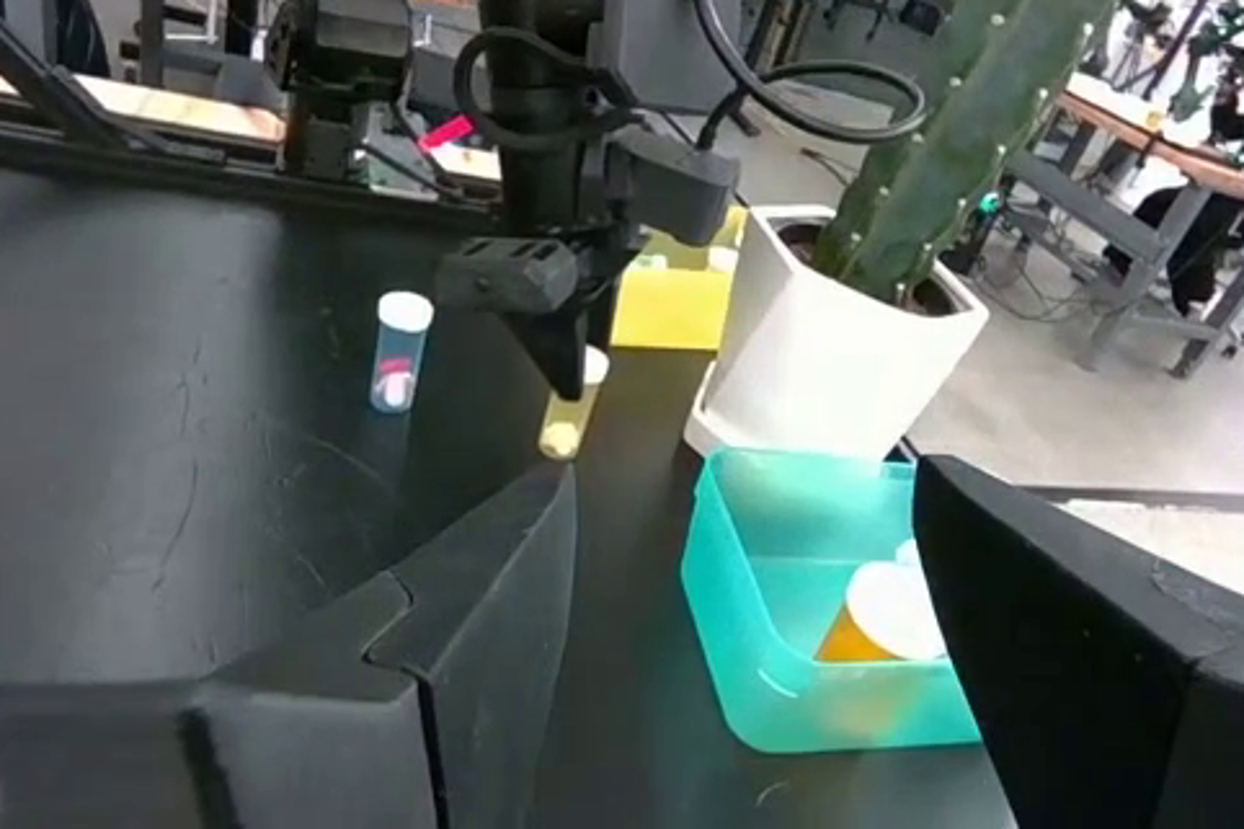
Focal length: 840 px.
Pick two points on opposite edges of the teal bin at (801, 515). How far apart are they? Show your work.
Physical size ~ 13.3 cm
Opposite edges: (779, 452), (853, 748)
Apparent size = sqrt((853 - 779)**2 + (748 - 452)**2) = 305 px
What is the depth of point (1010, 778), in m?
0.084
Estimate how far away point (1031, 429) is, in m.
2.496
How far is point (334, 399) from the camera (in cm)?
43.8
